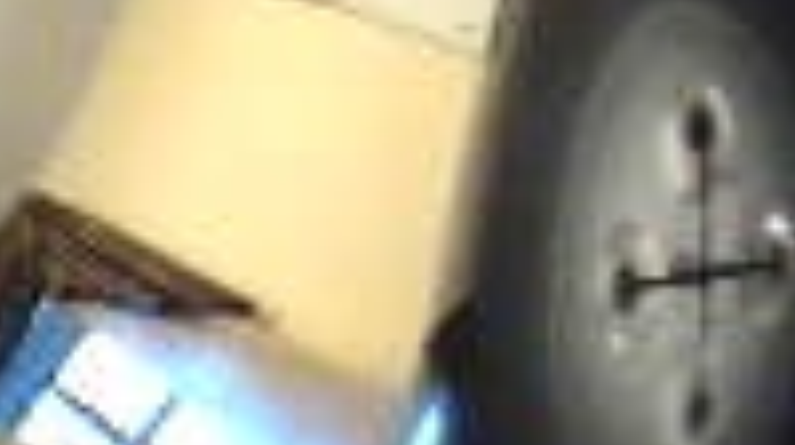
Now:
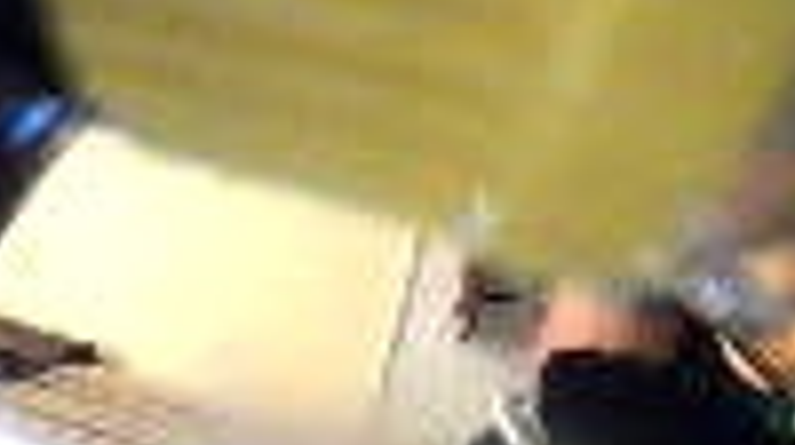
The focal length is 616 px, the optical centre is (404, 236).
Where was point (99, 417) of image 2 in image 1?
[240, 368]
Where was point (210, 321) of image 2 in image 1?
[367, 298]
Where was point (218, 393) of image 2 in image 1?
[360, 369]
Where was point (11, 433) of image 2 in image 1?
[155, 366]
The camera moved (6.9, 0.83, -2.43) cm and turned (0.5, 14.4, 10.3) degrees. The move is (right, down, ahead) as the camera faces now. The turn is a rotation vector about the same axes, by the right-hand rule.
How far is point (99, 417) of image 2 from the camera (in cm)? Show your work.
Match in image 1: (240, 368)
Lens distortion: too large to triangulate
Depth ≈ 234.6 cm
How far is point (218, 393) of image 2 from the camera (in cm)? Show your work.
Match in image 1: (360, 369)
Lens distortion: small
Corrected for the turn = (360, 369) rotated by (-0.5, -14.4, -10.3) degrees = (226, 401)
Parallax in x = 226 − 218 = 8 px, too small to triangulate
Depth ≈ 249.6 cm
